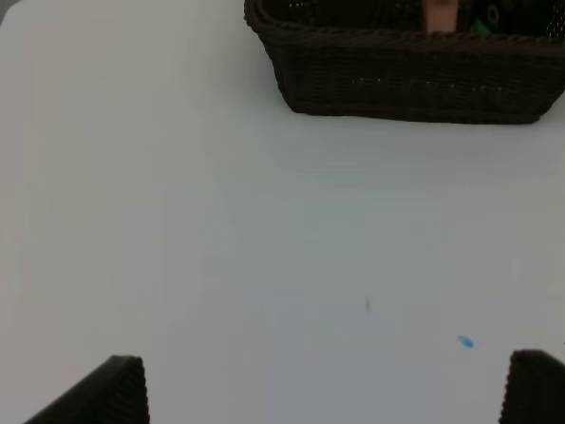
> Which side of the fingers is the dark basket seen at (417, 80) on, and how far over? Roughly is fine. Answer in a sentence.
To line the gripper up with the dark basket seen at (417, 80), it needs to move 9 centimeters right.
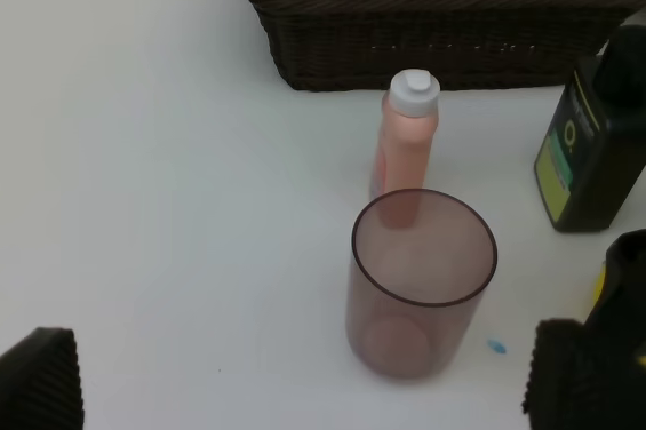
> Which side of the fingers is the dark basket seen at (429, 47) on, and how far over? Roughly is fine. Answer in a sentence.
To line the gripper up with the dark basket seen at (429, 47), it needs to move 11 centimeters right.
